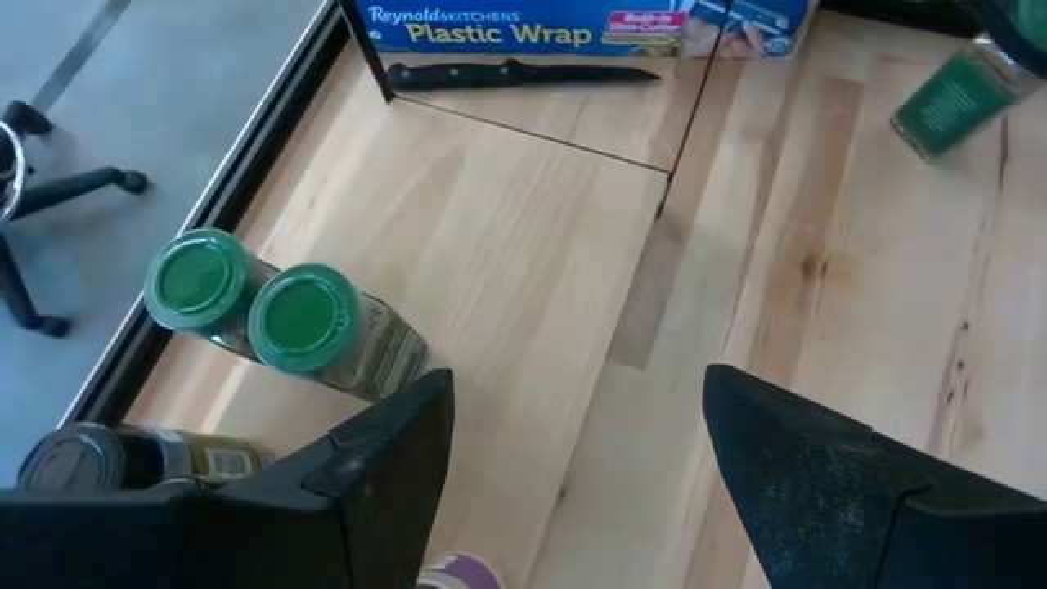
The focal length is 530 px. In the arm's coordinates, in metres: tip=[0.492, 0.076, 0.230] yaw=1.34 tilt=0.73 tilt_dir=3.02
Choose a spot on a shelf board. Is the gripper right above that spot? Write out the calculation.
Shelf board: at (540, 246)
Going straight down, the gripper lands at: (580, 470)
Gap right in the image ~ -0.019 m
Gap up in the image ~ 0.127 m
Image right, in the arm's axes = (cos(yaw), sin(yaw)) = (cos(1.34), sin(1.34)) = (0.229, 0.973)
Image up, in the arm's axes = (-sin(yaw), cos(yaw)) = (-0.973, 0.229)
Move = gap right * image right + gap up * image up = -0.019 * (0.229, 0.973) + 0.127 * (-0.973, 0.229) = (-0.128, 0.011) m
New position = tip + move = (0.492, 0.076) + (-0.128, 0.011) = (0.364, 0.087) m
Distance to move = sqrt((-0.128)**2 + 0.011**2) = 0.128 m
Lined up (within 0.02 m)? 0.128 >= 0.02, so no
